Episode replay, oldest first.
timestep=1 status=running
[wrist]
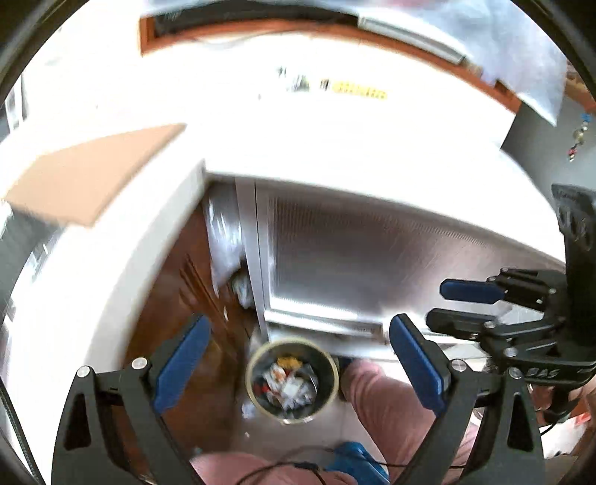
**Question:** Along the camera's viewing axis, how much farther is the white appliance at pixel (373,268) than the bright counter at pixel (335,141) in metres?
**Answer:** 0.095 m farther.

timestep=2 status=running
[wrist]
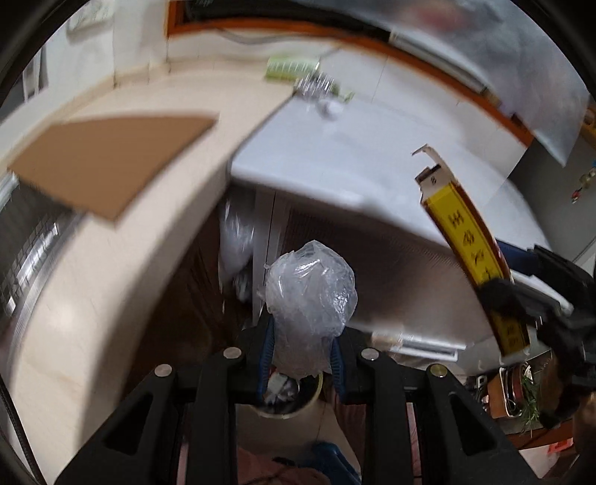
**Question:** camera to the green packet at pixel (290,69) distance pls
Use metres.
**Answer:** Close to 0.342 m.

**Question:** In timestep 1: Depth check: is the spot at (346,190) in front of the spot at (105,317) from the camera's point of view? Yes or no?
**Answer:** no

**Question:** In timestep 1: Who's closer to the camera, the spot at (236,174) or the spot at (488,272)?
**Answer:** the spot at (236,174)

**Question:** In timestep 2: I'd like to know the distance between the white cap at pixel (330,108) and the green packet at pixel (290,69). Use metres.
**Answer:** My estimate is 0.141 m.

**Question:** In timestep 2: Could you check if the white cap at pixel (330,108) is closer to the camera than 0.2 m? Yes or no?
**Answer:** no

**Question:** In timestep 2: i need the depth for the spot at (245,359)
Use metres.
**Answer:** Estimated at 0.076 m.

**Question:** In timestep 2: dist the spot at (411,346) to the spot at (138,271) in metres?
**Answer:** The distance is about 0.543 m.

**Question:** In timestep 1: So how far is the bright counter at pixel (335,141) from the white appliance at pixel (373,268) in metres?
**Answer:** They're about 0.170 m apart.

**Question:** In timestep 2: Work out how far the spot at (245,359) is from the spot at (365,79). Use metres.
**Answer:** They're about 0.533 m apart.

